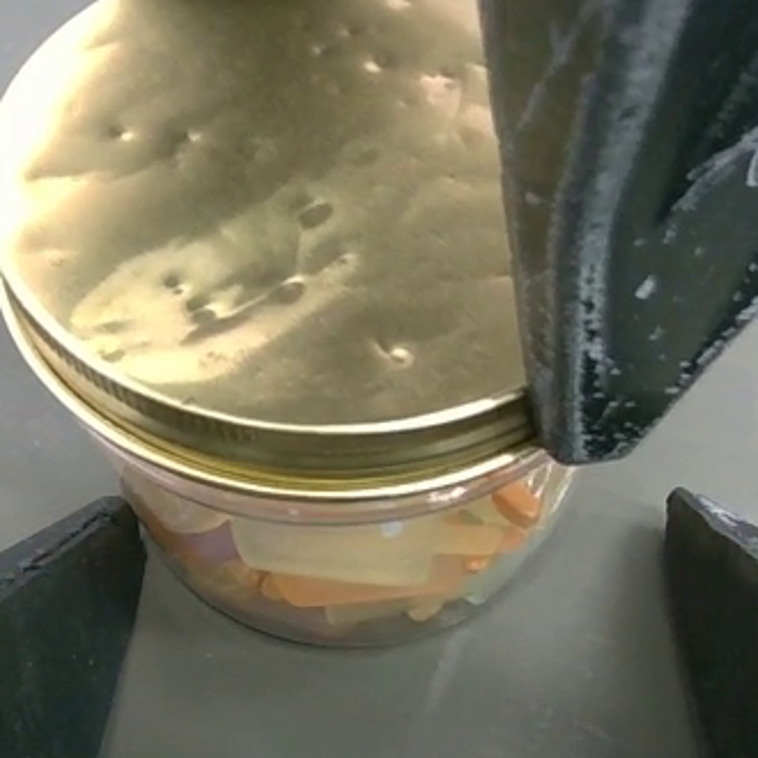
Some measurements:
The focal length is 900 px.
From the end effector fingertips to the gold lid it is 67 mm.
